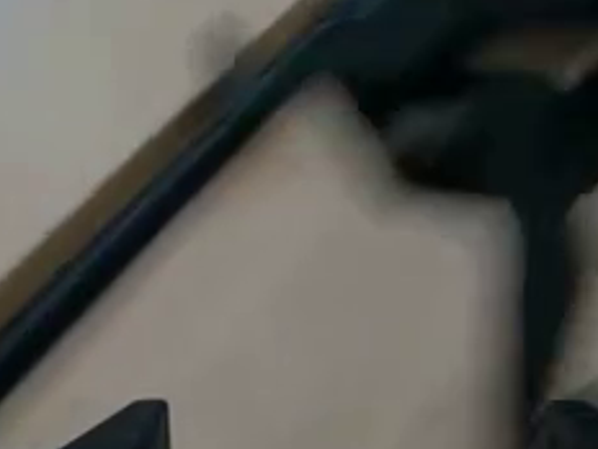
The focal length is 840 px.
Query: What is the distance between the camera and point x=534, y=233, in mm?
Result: About 185 millimetres.
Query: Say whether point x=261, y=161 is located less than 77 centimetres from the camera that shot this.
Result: yep
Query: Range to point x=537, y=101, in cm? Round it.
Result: About 18 centimetres from the camera.
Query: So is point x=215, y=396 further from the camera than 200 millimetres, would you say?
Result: yep
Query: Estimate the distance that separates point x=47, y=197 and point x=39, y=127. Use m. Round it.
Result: Looks like 0.11 metres.
